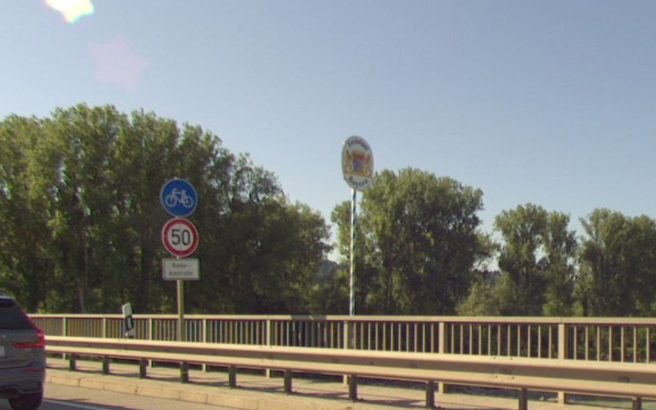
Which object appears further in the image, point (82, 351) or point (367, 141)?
point (82, 351)

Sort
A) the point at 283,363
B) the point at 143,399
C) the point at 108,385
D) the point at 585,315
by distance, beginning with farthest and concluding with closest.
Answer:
the point at 108,385 > the point at 143,399 > the point at 283,363 > the point at 585,315

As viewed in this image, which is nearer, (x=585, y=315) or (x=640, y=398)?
(x=640, y=398)

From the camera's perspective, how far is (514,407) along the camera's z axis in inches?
346

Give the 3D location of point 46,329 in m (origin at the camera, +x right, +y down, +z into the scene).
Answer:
(-3.51, 1.55, 10.88)

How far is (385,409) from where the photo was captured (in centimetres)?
914

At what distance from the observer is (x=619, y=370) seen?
6.85 meters

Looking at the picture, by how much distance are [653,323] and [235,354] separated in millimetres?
5833

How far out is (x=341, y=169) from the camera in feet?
39.7

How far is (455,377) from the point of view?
8321 mm

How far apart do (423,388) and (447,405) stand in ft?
1.13

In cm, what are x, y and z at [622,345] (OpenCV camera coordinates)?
(323, 147, 850)

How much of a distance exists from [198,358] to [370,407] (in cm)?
362

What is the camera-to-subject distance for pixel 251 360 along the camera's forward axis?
11.2 metres

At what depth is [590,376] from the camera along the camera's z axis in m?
7.15

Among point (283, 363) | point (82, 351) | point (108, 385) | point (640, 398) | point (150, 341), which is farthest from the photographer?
point (150, 341)

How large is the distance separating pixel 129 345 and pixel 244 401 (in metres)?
3.78

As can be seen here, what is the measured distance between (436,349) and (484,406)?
1.62m

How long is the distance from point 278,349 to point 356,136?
11.2 feet

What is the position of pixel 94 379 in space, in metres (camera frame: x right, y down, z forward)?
(-3.82, 2.83, 14.03)

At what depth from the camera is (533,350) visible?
939 cm

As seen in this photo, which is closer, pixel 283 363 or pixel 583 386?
pixel 583 386

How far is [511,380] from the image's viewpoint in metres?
7.77
